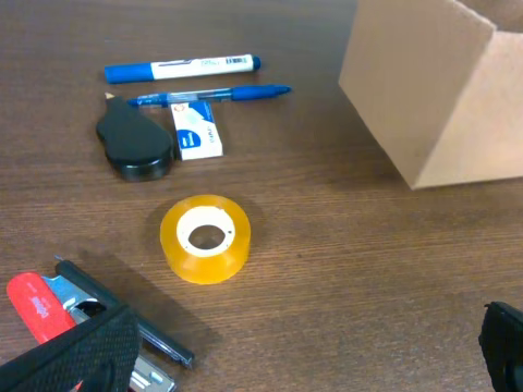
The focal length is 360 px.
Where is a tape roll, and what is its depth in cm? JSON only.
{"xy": [206, 266], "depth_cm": 20.7}
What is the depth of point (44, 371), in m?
0.06
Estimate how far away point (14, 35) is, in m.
0.33
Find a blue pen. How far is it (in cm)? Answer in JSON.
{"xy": [244, 93], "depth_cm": 31.9}
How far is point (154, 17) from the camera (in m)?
0.39
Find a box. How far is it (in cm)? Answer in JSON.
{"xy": [198, 141], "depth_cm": 26.7}
